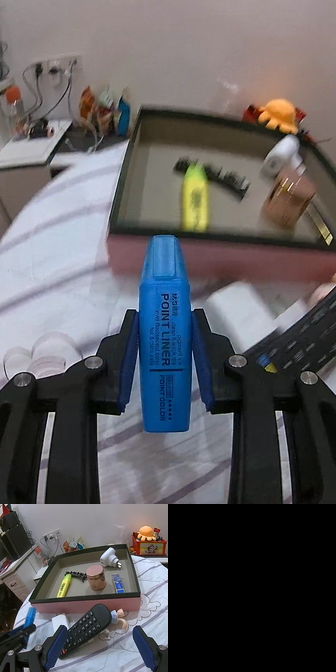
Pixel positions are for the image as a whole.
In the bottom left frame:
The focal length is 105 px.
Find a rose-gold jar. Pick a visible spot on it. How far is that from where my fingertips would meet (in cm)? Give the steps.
Where the fingertips would meet: pixel (100, 628), depth ~ 12.9 cm
Rose-gold jar: pixel (95, 579), depth ~ 25.4 cm
Forward = object depth - fingertip depth = 25.4 - 12.9 = 12.5 cm
Right of the fingertips ~ -0.9 cm
Down from the fingertips ~ -8.6 cm
Total distance = sqrt(forward**2 + right**2 + down**2) = sqrt(12.5**2 + (-0.9)**2 + (-8.6)**2) = 15.2 cm
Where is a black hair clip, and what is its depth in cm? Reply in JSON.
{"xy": [75, 573], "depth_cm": 33.6}
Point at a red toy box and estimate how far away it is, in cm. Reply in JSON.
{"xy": [150, 546], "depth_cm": 82.9}
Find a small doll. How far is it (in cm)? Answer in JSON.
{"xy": [119, 618], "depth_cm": 20.3}
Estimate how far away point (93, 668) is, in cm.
16.6
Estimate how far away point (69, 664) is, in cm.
17.7
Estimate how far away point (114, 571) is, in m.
0.32
